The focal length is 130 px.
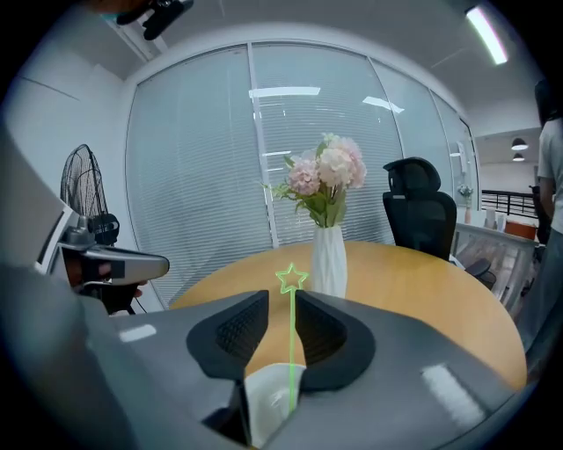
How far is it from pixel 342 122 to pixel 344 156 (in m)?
0.916

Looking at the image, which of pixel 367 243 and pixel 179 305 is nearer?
pixel 179 305

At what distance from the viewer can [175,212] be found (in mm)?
735

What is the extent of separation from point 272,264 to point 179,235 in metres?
0.668

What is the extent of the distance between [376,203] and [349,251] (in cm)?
50.1

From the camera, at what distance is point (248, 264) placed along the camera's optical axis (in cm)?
62.4

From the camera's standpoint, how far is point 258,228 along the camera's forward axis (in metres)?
0.802

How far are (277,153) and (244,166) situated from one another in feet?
0.694

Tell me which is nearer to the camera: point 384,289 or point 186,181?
point 384,289

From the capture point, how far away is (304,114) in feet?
2.282

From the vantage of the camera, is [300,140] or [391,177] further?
[300,140]

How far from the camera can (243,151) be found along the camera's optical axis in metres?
0.717

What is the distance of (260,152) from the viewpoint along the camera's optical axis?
720mm

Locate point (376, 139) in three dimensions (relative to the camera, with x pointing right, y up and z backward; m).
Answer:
(0.696, 0.625, -0.752)

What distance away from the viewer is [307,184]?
0.458 ft

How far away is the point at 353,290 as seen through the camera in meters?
0.350

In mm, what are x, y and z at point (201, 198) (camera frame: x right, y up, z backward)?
(-492, 163, -742)

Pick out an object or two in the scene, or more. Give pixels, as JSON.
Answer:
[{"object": "black desk chair", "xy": [420, 220]}]
